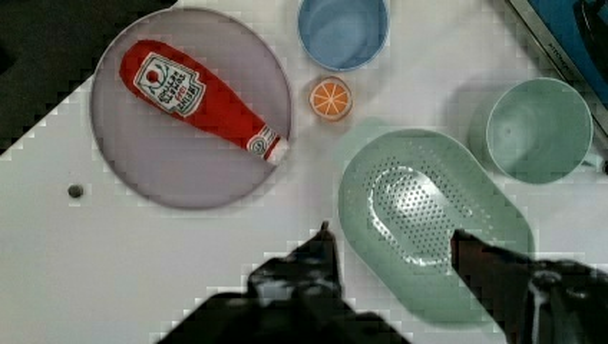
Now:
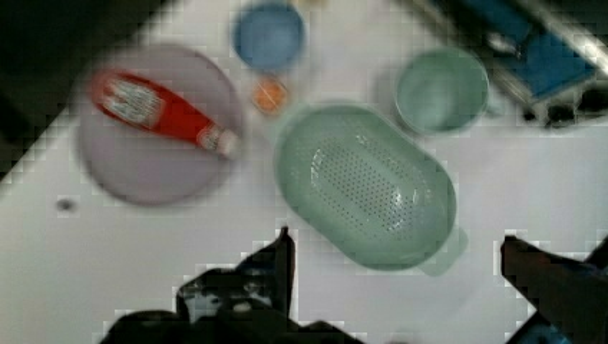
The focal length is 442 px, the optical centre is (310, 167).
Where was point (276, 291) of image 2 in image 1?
on the gripper
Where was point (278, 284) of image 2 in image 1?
on the gripper
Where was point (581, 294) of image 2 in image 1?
on the gripper
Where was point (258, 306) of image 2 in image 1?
on the gripper
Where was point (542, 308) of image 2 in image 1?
on the gripper
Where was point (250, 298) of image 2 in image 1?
on the gripper
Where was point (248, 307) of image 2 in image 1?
on the gripper
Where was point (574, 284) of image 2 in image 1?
on the gripper
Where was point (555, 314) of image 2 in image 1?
on the gripper
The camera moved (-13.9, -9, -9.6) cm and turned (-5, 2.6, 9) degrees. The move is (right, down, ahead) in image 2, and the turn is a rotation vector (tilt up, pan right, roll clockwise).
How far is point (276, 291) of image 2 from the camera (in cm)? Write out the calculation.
In image 1: it moves with the camera, so can't triangulate
Depth ~ 11.4 cm
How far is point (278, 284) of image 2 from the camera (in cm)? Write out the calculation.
In image 1: it moves with the camera, so can't triangulate
Depth ~ 11.8 cm
